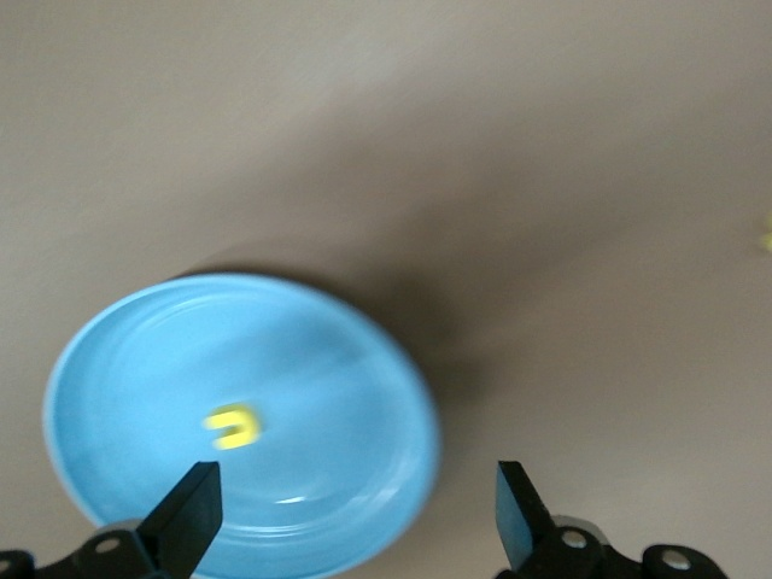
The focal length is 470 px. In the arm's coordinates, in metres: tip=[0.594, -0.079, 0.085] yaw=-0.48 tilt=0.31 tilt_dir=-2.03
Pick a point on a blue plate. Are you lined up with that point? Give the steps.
Blue plate: pixel (350, 362)
Going straight down, the gripper lands at: (367, 358)
Offset right in the picture ≈ -0.009 m
Offset up in the picture ≈ -0.005 m
Picture right, in the arm's axes = (cos(yaw), sin(yaw)) = (cos(-0.48), sin(-0.48)) = (0.887, -0.462)
Picture up, in the arm's axes = (-sin(yaw), cos(yaw)) = (0.462, 0.887)
Move = offset right × picture right + offset up × picture up = -0.009 × (0.887, -0.462) + (-0.005) × (0.462, 0.887) = (-0.010, 0.000) m
Target = tip + move = (0.594, -0.079) + (-0.010, 0.000) = (0.584, -0.079) m
Distance to move = √((-0.010)² + 0.000²) = 0.010 m
Lined up (within 0.02 m)? 0.010 < 0.02, so yes
